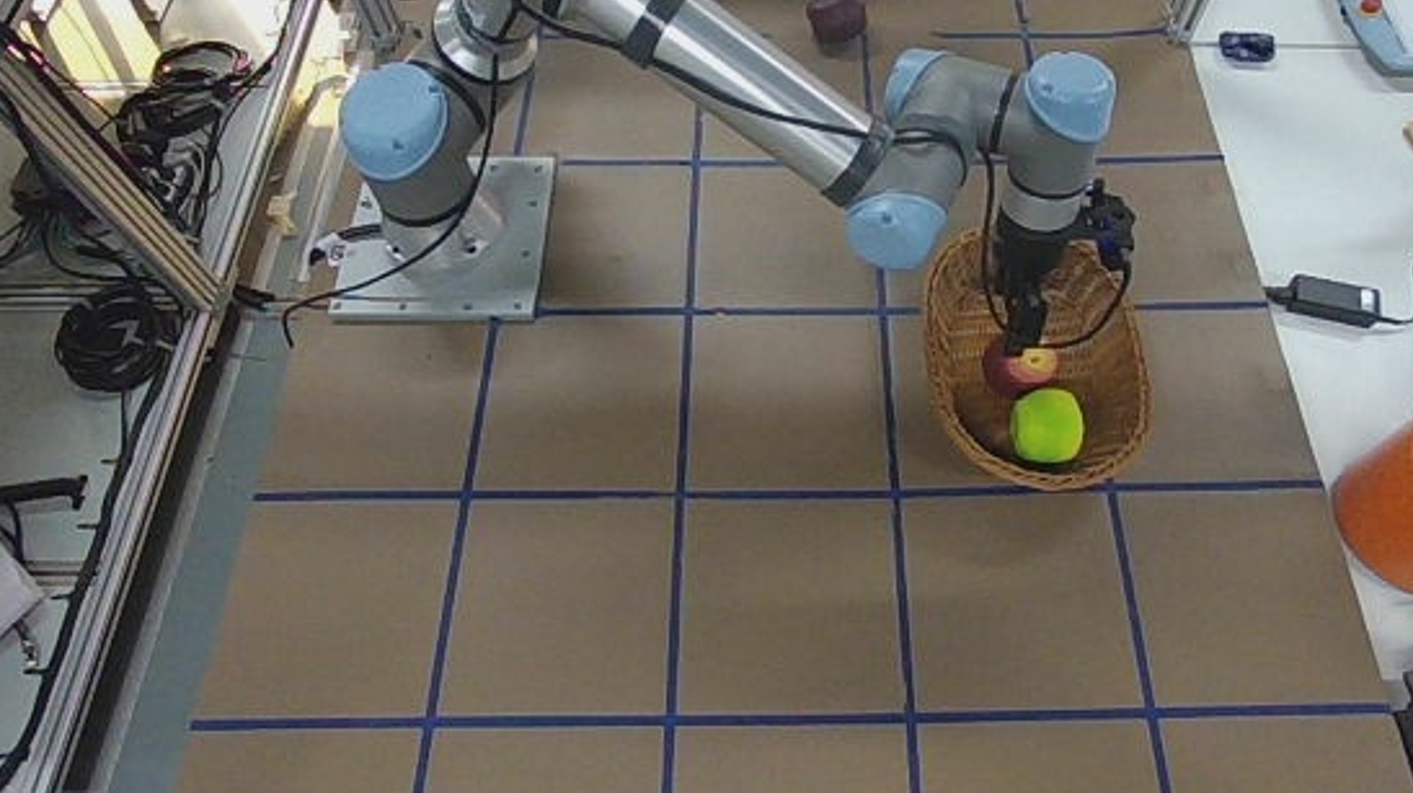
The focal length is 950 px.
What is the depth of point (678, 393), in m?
1.126
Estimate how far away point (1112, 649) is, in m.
0.977
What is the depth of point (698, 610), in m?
1.001
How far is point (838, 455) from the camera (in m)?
1.088
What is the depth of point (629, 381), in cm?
114.0
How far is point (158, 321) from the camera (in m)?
1.915
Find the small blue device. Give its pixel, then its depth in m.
(1233, 45), 1.495 m
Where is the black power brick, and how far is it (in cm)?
(1305, 293), 126.4 cm
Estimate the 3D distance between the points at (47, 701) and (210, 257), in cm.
89.8
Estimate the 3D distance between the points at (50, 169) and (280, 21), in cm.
93.6
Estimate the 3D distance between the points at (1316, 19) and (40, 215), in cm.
250.3
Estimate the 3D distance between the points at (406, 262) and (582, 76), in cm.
40.2
